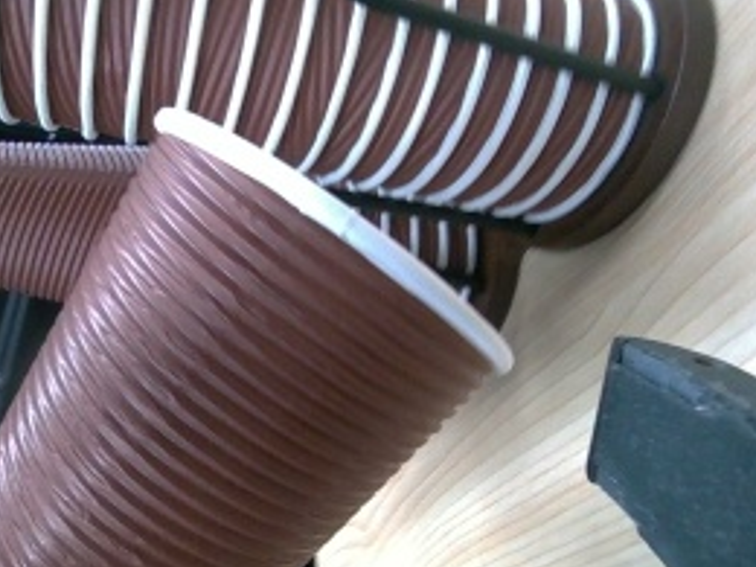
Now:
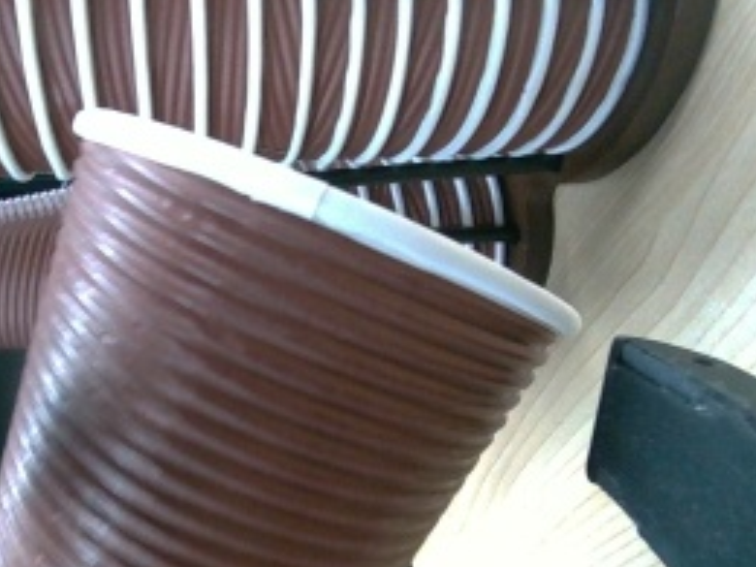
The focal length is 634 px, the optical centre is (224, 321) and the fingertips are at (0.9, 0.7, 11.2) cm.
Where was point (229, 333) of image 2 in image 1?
[256, 306]
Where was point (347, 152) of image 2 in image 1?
[353, 176]
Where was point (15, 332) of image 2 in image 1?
[1, 272]
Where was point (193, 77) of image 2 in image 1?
[235, 74]
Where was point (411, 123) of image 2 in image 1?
[417, 164]
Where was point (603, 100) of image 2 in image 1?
[584, 184]
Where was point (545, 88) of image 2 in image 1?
[539, 161]
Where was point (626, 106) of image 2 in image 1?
[603, 193]
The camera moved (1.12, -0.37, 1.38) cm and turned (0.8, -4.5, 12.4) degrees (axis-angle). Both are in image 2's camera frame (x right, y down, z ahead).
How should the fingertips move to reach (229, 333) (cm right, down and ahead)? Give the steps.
In image 1: (256, 306)
Lens distortion: small
Corrected for the turn = (256, 306) rotated by (-0.8, 4.5, -12.4) degrees = (303, 303)
Disparity in x = 303 - 229 = 74 px
Pixels from centre = 303 - 224 = 79 px
Depth = (focal length * move right - pixels from centre * move ahead) / disparity = (634 * 1.12 - 79 * 1.38) / 74 = (710.08 - 109.02) / 74 = 601.06 / 74 = 8.1 cm
Right of the camera = (x - centre x) * depth / focal length = (229 - 224) * 8.1 / 634 = 0.1 cm
Down from the camera = (y - centre y) * depth / focal length = (333 - 321) * 8.1 / 634 = 0.2 cm
From the fingertips = (right, down, depth) - fingertips = (0.1, 0.2, 8.1) - (0.9, 0.7, 11.2) = (-0.8, -0.5, -3.1) cm
Would the fingertips close on that exact spot? maybe
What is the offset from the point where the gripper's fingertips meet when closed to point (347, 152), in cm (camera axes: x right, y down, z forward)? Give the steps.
In image 1: (353, 176)
Lens distortion: small
Corrected for the turn = (353, 176) rotated by (-0.8, 4.5, -12.4) degrees = (371, 153)
Disparity in x = 371 - 347 = 24 px
Pixels from centre = 371 - 224 = 147 px
Depth = (focal length * move right - pixels from centre * move ahead) / disparity = (634 * 1.12 - 147 * 1.38) / 24 = (710.08 - 202.86) / 24 = 507.22 / 24 = 21.1 cm
Right of the camera = (x - centre x) * depth / focal length = (347 - 224) * 21.1 / 634 = 4.1 cm
Down from the camera = (y - centre y) * depth / focal length = (152 - 321) * 21.1 / 634 = -5.6 cm
From the fingertips = (right, down, depth) - fingertips = (4.1, -5.6, 21.1) - (0.9, 0.7, 11.2) = (3.2, -6.3, 9.9) cm
Would the fingertips close on that exact spot? no
